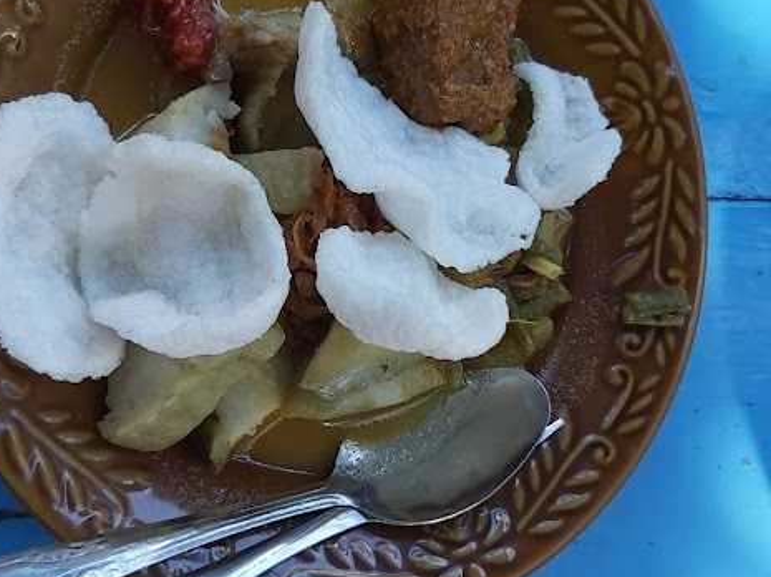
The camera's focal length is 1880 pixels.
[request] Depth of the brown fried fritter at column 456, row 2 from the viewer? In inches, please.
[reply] Around 20.3 inches
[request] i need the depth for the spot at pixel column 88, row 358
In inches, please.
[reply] Around 19.5 inches
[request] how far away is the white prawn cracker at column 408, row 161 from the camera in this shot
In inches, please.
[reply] Around 20.5 inches
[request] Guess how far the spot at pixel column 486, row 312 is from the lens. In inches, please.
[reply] Around 20.8 inches
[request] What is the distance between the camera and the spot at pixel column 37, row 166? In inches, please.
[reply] Around 19.6 inches
